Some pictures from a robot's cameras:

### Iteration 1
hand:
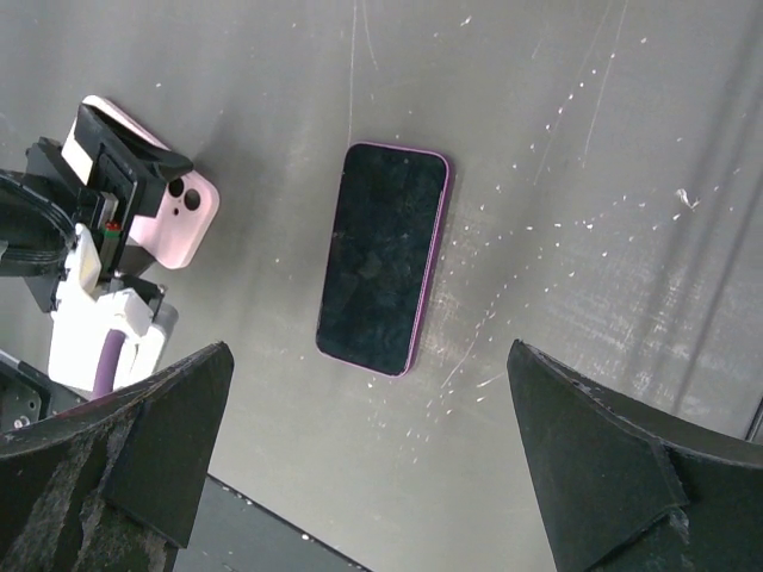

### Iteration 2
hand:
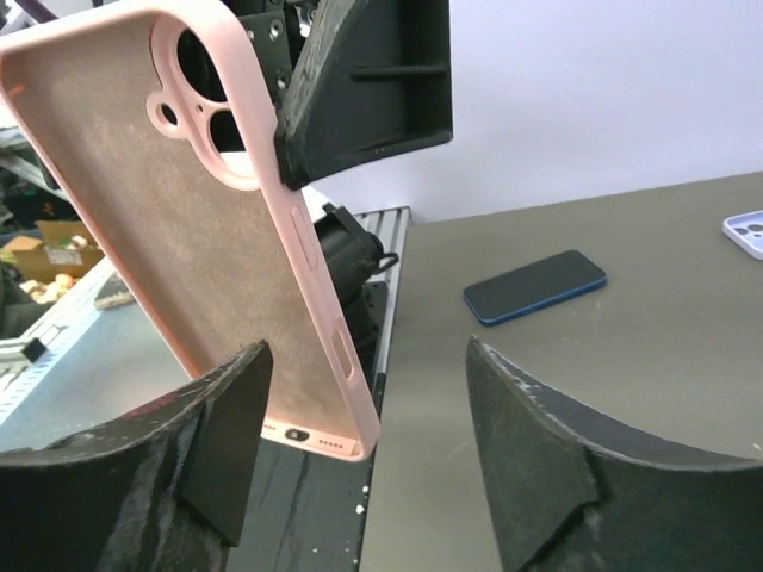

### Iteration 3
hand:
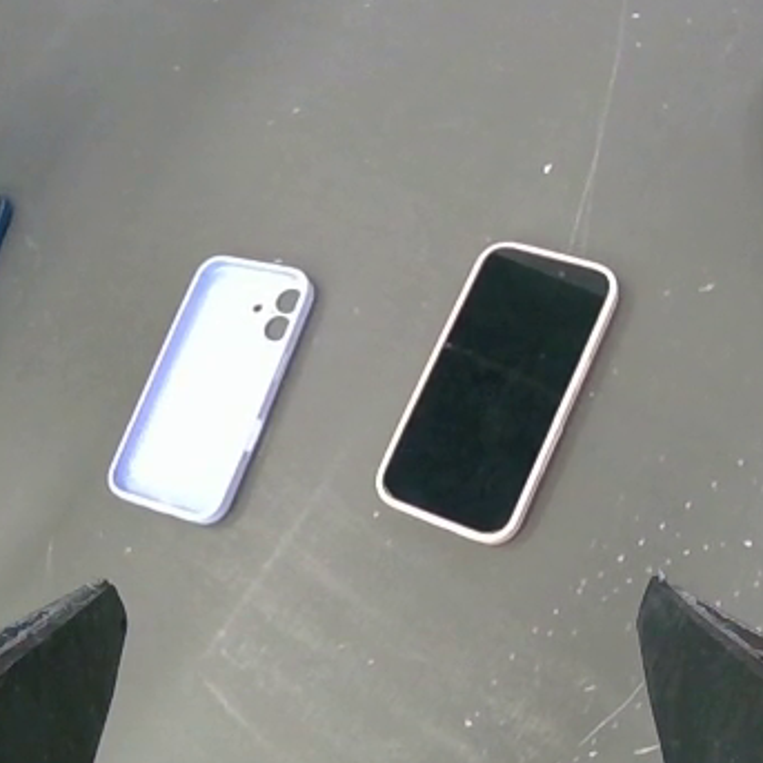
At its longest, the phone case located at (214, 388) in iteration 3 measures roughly 6.1 inches.
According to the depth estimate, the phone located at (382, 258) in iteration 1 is 11.9 inches from the camera.
